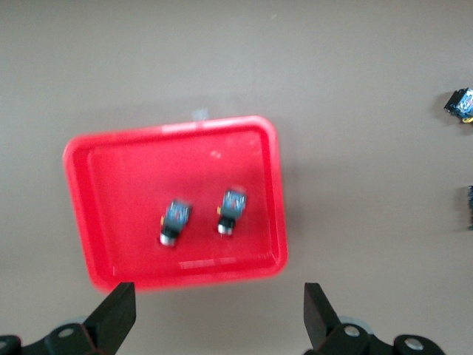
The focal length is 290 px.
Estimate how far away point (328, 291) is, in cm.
51.5
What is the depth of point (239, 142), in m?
0.466
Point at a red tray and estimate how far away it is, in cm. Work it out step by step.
Pixel: (126, 174)
Edge pixels: (76, 216), (282, 194)
Span in pixels = sqrt((282 - 76)^2 + (216 - 194)^2) = 207 px
Physical span: about 33.3 cm
Distance = focal length * physical span / span in pixels = 290 * 33.3 / 207 = 46.7 cm
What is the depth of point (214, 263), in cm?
50.2
